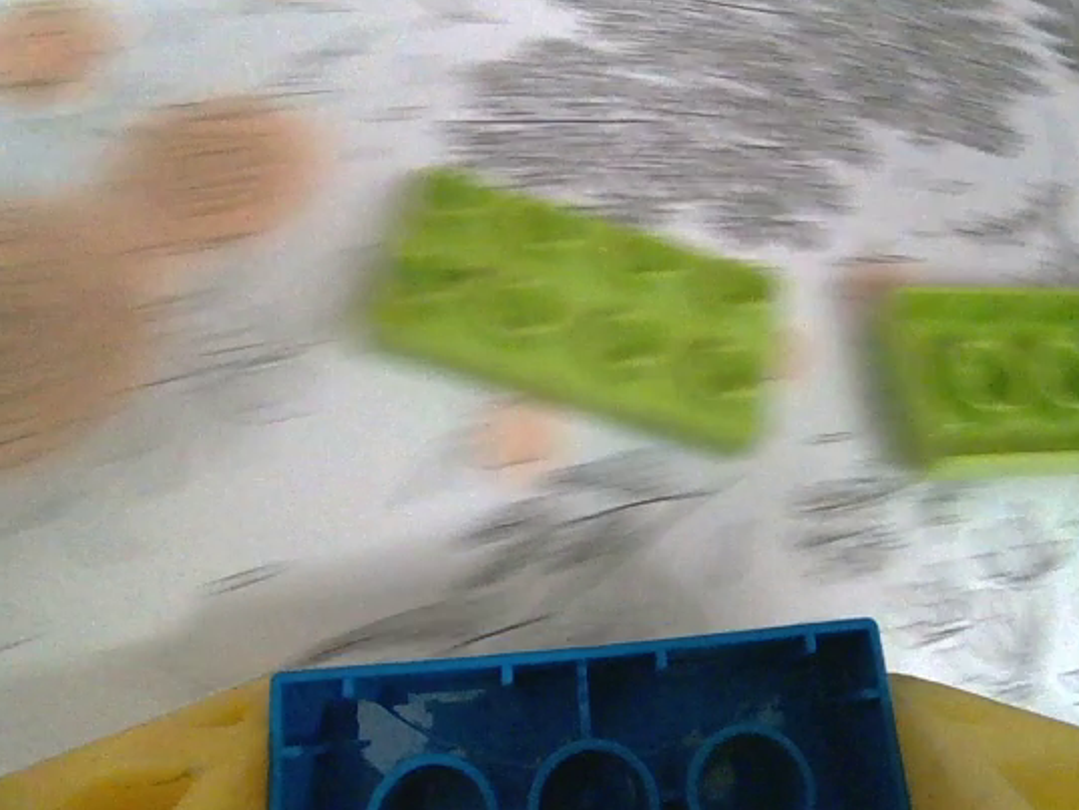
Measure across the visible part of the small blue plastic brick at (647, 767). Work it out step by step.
Physical size ≈ 6.4 cm
Edges: (272, 767), (901, 767)
Size in the image = 901 - 272 = 629 px
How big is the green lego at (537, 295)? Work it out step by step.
Physical size ≈ 6.1 cm
Edges: (392, 250), (770, 369)
Size in the image = sqrt((770 - 392)^2 + (369 - 250)^2) = 396 px
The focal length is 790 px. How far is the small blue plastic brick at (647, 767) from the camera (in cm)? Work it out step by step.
Distance from the camera = focal length * physical size / size in the image = 790 * 6.4 / 629 = 8.0 cm
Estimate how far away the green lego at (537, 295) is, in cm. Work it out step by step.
Distance from the camera = focal length * physical size / size in the image = 790 * 6.1 / 396 = 12.2 cm
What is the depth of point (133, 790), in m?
0.071
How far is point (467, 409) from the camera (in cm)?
12.2
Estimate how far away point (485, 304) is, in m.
0.119
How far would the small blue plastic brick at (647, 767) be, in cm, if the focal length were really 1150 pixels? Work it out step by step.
Distance from the camera = focal length * physical size / size in the image = 1150 * 6.4 / 629 = 11.7 cm
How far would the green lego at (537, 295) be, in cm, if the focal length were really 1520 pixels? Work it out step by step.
Distance from the camera = focal length * physical size / size in the image = 1520 * 6.1 / 396 = 23.4 cm
